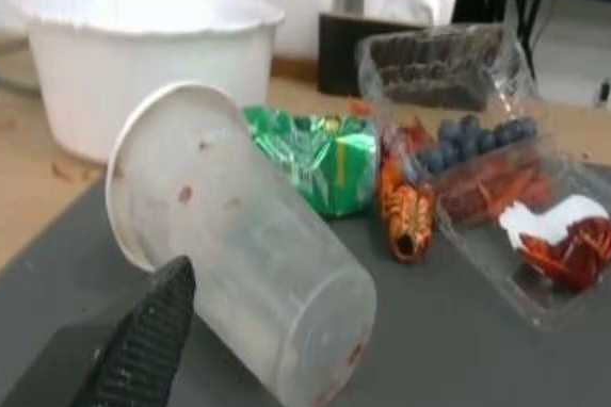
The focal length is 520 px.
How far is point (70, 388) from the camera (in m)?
0.08
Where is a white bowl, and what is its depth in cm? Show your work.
Pixel: (145, 55)
Edges: (36, 72), (269, 72)
Size in pixels = 269 − 36 = 233 px
Physical size ≈ 18.5 cm
Distance = focal length × physical size ÷ size in pixels = 520 × 18.5 ÷ 233 = 41.3 cm
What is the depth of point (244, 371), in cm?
25.7
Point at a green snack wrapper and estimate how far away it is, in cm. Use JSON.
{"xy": [316, 157], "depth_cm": 37.8}
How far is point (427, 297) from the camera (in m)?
0.33
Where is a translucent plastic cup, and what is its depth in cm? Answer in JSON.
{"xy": [236, 247], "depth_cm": 22.9}
